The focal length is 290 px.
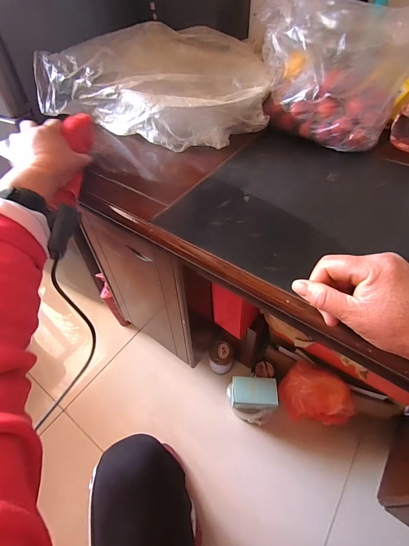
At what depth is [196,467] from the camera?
0.94 metres

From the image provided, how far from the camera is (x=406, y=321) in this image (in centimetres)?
22.6

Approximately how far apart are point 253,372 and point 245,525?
1.348 feet

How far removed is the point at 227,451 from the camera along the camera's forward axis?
0.95 meters

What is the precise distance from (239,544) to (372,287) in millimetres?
948

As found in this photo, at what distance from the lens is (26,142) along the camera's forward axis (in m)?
0.43

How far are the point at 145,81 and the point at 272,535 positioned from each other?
45.31 inches

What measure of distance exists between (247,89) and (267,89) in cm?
3.6

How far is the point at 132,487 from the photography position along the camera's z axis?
44.1 centimetres

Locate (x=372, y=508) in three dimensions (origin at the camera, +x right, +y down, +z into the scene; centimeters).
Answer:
(42.0, 58.7, 74.9)

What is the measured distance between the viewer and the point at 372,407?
820 mm

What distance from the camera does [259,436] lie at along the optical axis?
0.96m

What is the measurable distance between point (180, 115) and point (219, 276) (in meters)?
0.30

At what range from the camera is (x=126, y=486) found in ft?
1.43

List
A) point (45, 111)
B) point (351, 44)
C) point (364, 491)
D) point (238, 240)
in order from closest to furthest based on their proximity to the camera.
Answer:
point (238, 240) < point (351, 44) < point (45, 111) < point (364, 491)

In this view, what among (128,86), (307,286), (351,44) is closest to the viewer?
(307,286)

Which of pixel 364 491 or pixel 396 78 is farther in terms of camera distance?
pixel 364 491

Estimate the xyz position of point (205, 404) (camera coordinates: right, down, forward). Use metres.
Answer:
(0.003, 0.453, 1.015)

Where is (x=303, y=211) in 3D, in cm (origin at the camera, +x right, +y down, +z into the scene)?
(13.8, -8.7, 39.9)

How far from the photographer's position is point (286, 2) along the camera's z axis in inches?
17.75

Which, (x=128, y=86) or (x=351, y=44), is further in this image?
(x=128, y=86)

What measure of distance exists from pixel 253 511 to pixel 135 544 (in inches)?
23.21

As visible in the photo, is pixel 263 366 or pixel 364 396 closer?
pixel 364 396
